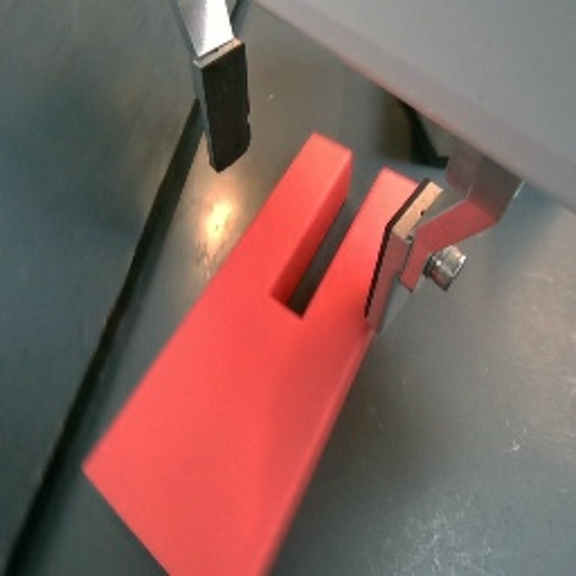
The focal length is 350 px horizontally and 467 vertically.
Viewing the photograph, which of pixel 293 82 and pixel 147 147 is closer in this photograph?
pixel 147 147

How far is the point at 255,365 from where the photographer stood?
0.127m

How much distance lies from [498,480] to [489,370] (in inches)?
1.35

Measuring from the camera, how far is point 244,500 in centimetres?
10.8

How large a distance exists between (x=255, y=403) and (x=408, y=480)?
6.2cm

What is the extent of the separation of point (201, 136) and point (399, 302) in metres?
0.158

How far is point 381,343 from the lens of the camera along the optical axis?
6.14 inches

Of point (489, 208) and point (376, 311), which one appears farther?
point (376, 311)

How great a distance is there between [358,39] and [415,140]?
0.548ft

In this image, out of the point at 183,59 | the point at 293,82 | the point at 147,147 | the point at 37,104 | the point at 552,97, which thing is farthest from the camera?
the point at 293,82

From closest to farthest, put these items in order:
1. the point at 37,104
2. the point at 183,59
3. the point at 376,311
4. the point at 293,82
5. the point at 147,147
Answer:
the point at 376,311 → the point at 37,104 → the point at 147,147 → the point at 183,59 → the point at 293,82

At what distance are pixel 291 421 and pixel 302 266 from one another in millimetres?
64

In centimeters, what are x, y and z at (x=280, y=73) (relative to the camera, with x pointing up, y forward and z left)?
(11.6, 25.1, 0.1)

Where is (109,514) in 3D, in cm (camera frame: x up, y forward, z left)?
(-6.4, 13.0, 6.4)

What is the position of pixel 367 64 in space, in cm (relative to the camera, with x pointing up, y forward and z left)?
(3.1, 6.5, -1.6)

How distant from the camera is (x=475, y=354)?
0.152 m

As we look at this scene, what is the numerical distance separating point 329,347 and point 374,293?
0.022m

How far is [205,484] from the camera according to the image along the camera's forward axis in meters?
0.110

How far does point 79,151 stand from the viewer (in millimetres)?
163

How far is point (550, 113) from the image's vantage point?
4.8cm

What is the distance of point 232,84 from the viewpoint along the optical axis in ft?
0.466

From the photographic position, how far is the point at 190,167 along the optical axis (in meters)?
0.211

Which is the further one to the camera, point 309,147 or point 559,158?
point 309,147
